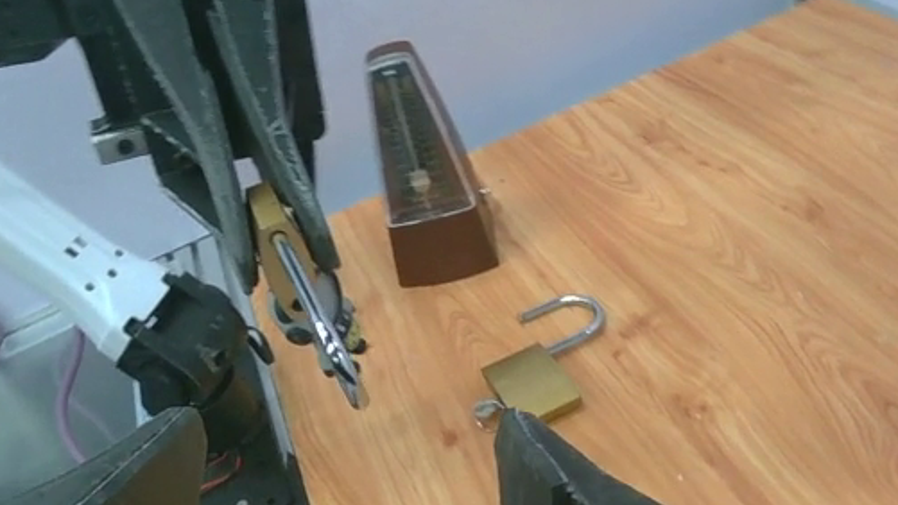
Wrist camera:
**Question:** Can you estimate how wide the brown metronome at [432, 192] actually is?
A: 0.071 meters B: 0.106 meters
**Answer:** A

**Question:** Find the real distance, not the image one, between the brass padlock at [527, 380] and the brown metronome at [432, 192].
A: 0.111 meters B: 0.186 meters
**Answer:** B

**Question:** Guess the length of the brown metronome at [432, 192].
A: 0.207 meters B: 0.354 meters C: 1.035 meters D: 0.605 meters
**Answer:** A

